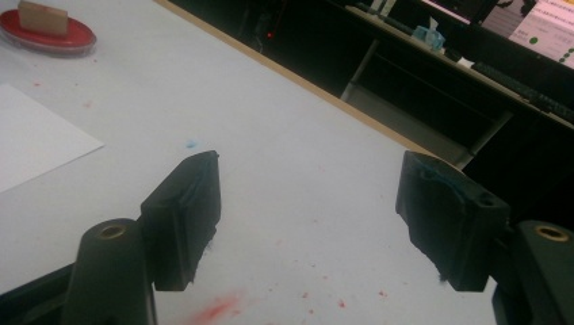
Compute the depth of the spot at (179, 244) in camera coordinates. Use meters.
Close to 0.071 meters.
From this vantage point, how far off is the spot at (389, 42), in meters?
Approximately 1.110 meters.
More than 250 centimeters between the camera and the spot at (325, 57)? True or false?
false
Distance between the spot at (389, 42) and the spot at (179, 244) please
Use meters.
About 1.217 meters apart.
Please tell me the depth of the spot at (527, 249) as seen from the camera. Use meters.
0.060 meters or so.
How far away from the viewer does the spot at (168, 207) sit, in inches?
That's 2.7 inches.
